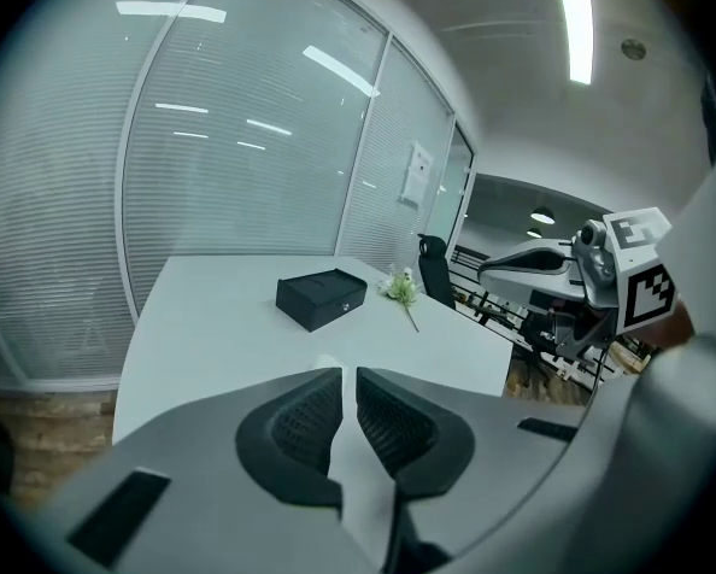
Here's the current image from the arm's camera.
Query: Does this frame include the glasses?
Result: nope
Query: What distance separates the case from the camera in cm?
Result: 44.6 centimetres
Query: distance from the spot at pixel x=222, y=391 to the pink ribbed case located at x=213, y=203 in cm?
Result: I'd need a view that shows the pink ribbed case, and this one doesn't.
